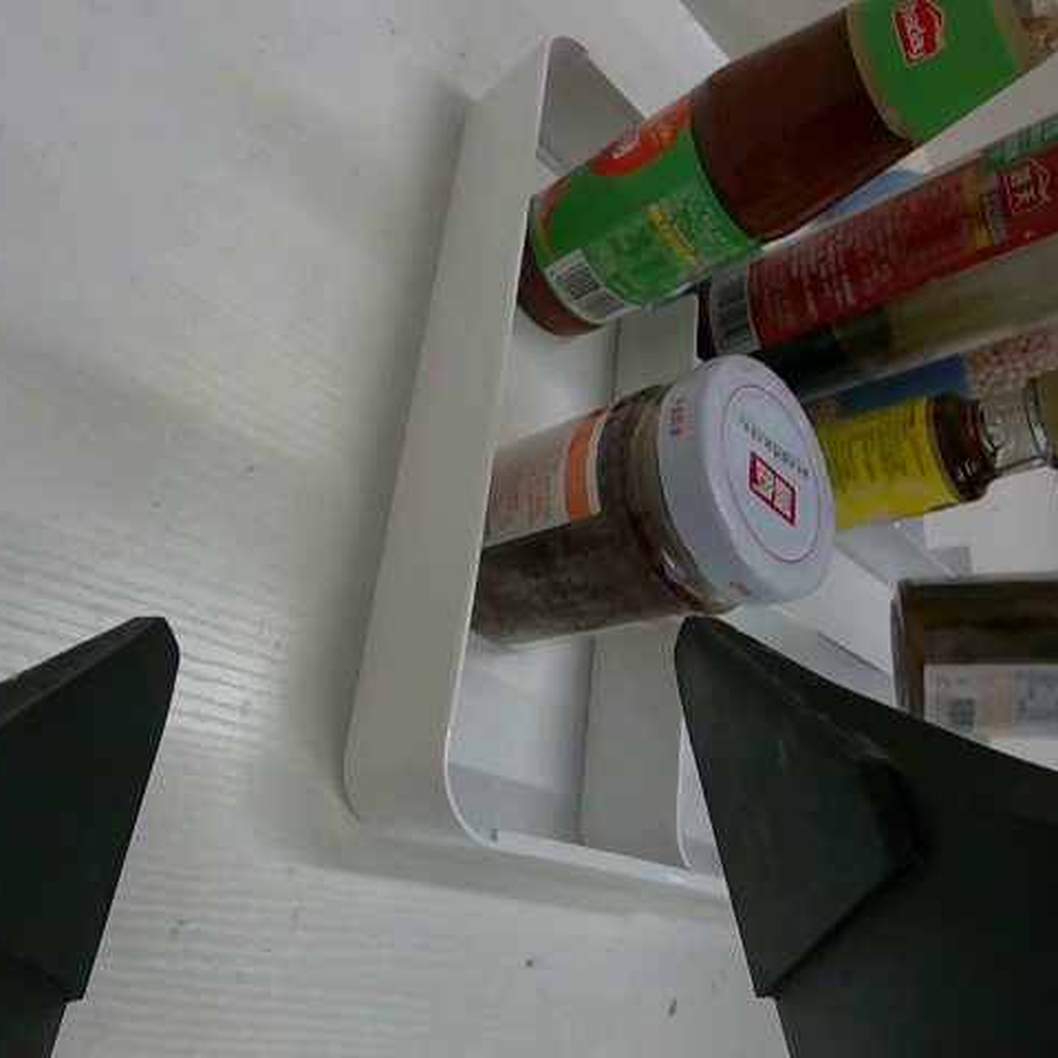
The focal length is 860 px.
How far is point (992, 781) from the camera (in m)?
0.075
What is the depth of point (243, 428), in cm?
22.7
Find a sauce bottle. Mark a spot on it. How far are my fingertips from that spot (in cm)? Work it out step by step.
Where the fingertips would meet: pixel (421, 637), depth ≈ 14.9 cm
Sauce bottle: pixel (785, 131), depth ≈ 23.3 cm
Ahead = object depth − fingertip depth = 23.3 − 14.9 = 8.4 cm
Right of the fingertips ≈ 9.7 cm
Down from the fingertips ≈ -12.9 cm
Total distance = √(ahead² + right² + down²) = √(8.4² + 9.7² + (-12.9)²) = 18.2 cm
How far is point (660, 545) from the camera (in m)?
0.200
